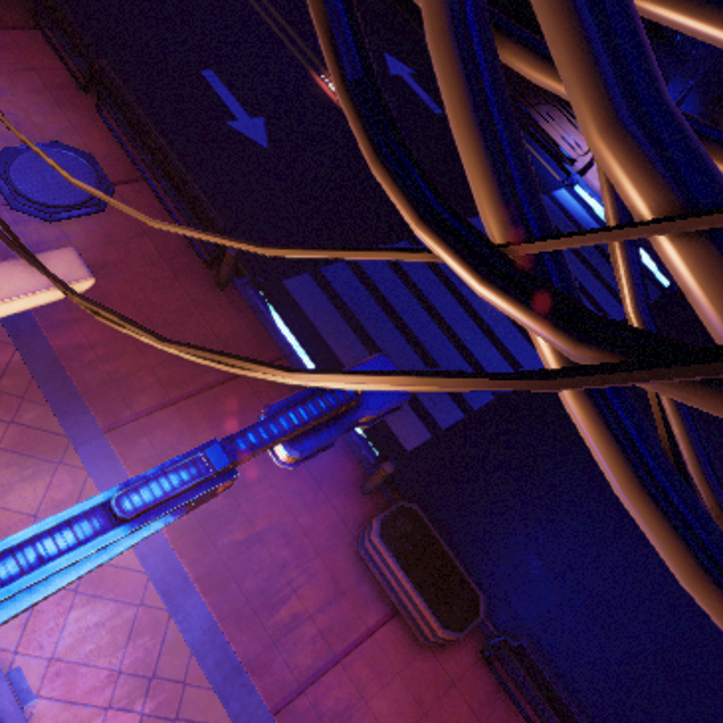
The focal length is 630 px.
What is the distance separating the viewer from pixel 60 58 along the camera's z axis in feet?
47.7

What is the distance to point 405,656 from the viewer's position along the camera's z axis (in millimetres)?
10036

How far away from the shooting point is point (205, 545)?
32.2 ft

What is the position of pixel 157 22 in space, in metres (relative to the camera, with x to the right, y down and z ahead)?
(-5.42, -8.98, 17.06)

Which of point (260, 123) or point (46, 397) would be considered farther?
point (260, 123)

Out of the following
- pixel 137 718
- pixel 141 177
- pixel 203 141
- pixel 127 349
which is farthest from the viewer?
pixel 203 141

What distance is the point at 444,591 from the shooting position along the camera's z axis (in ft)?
33.1

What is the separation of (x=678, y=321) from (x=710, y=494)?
736 inches

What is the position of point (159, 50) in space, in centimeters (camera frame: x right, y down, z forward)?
(-518, -796, 1644)

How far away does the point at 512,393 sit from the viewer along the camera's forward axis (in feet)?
47.5

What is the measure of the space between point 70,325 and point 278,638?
248 inches

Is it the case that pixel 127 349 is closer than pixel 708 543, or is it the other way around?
pixel 708 543

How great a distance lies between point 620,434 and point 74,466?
9.44 meters

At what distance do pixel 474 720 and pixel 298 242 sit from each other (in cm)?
1009

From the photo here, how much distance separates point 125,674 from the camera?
27.8ft

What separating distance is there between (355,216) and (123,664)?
11004mm

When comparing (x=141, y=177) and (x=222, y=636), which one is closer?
(x=222, y=636)

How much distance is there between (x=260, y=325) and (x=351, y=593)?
5365 mm

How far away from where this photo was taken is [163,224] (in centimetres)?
307

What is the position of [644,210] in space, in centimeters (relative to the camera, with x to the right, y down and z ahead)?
(66, -35, 149)

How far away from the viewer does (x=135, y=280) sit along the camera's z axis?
1205 centimetres

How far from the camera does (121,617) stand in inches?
348

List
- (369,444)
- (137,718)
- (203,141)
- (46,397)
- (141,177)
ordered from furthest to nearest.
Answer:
(203,141) → (141,177) → (369,444) → (46,397) → (137,718)
